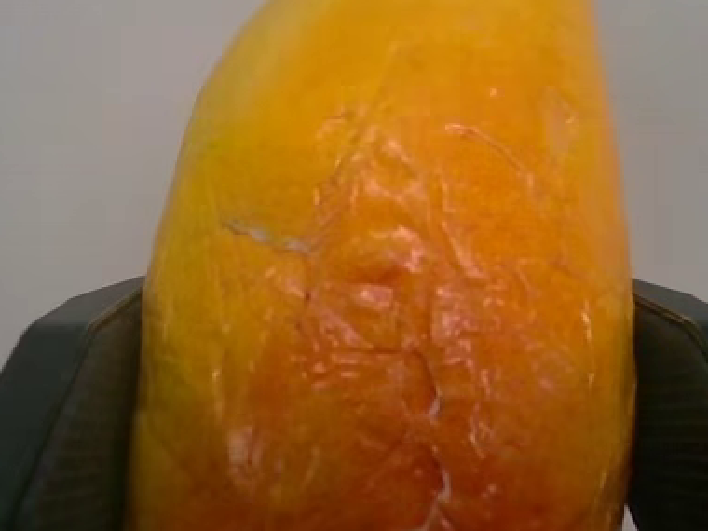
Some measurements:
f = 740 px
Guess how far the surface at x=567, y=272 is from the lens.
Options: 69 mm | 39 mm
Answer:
69 mm
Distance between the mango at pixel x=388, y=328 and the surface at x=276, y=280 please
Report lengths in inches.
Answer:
0.4 in
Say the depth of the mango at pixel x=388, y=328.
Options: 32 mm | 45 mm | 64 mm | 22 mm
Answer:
64 mm
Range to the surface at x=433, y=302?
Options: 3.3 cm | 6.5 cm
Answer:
6.5 cm
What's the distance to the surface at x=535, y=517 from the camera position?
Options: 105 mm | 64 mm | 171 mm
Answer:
64 mm
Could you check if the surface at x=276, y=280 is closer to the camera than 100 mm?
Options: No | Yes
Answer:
Yes
